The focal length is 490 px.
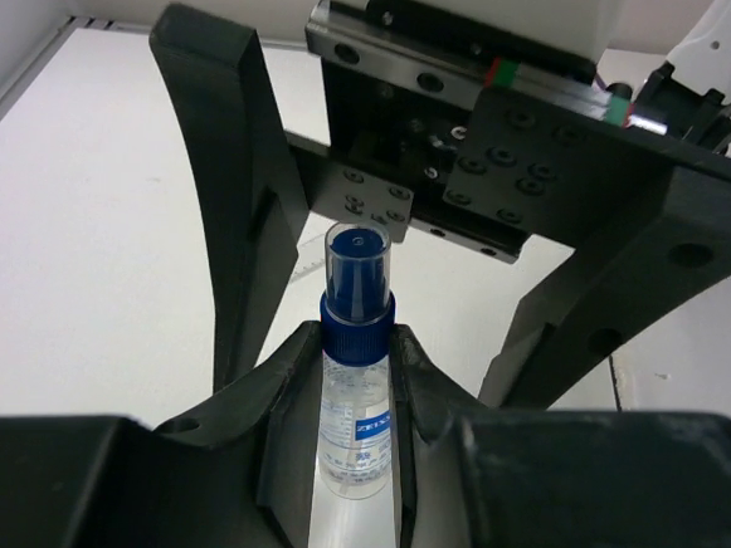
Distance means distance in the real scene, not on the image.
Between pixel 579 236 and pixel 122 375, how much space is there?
0.401m

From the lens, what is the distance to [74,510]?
0.034 m

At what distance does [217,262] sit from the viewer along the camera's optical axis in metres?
0.143

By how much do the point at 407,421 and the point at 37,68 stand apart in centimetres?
80.5

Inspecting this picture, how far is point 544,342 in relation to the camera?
5.10 inches

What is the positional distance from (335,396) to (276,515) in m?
0.079

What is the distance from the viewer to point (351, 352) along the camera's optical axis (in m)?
0.144

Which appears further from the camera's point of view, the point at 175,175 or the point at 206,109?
the point at 175,175

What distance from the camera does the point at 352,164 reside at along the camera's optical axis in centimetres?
15.2

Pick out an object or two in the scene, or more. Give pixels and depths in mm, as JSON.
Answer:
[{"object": "blue cap", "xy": [357, 338], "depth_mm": 140}]

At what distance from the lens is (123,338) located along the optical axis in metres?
0.439

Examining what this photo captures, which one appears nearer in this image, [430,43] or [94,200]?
[430,43]

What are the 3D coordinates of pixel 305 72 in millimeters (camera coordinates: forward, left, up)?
(673, 82, 275)

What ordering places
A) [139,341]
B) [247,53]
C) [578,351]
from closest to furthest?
[247,53], [578,351], [139,341]

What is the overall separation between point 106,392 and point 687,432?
45.5cm

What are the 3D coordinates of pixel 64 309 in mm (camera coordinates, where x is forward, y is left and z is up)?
(452, 276, -33)

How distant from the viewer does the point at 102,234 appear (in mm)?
502

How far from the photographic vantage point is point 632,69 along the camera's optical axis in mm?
706
